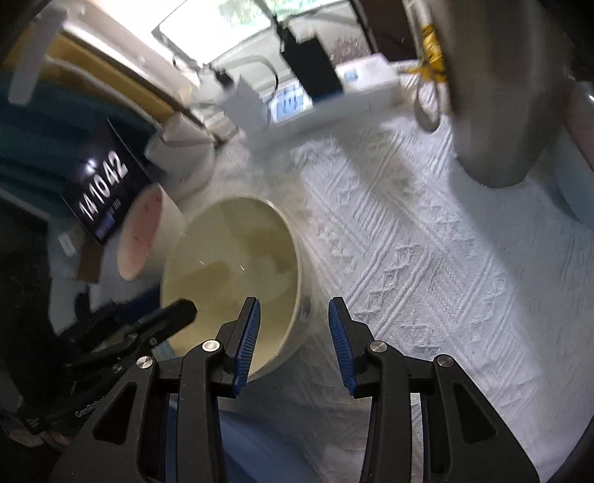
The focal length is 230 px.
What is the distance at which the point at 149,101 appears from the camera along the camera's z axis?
0.250 meters

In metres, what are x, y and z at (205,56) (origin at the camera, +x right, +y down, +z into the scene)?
(-0.733, -1.541, 1.323)

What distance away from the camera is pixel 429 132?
15.6 centimetres

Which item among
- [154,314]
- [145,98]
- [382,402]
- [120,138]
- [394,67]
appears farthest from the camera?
[120,138]

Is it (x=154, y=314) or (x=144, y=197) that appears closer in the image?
(x=154, y=314)

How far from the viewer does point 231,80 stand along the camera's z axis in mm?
183

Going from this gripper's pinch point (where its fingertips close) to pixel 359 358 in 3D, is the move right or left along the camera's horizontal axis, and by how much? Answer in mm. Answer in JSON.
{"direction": "right", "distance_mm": 23}

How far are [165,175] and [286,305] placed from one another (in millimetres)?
341

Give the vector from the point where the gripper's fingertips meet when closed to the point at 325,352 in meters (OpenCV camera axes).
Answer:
(0.021, 0.041, 0.017)

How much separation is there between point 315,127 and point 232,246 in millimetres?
148

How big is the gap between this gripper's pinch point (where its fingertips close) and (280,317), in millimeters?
28

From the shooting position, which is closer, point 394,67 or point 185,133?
point 394,67

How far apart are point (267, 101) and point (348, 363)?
0.887 ft

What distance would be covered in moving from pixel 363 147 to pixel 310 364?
18.3 cm

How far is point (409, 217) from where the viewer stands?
0.148m

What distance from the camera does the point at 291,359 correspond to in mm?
156

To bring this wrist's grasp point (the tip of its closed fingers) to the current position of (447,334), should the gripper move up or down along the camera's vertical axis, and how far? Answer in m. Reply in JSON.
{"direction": "down", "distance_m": 0.021}

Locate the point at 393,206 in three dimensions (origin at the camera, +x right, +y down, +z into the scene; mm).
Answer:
(74, -27, 157)

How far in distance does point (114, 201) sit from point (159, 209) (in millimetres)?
179

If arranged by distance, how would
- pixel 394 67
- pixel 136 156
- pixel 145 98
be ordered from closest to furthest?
pixel 394 67 → pixel 145 98 → pixel 136 156

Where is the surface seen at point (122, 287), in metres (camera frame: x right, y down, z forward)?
(-0.305, 0.080, 0.317)

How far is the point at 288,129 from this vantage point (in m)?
0.217

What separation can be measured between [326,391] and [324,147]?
0.681 feet

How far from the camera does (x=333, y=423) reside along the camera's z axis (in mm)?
123

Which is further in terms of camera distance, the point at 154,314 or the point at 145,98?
the point at 145,98

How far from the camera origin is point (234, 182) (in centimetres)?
25.1

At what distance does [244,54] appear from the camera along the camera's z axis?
1.188 meters
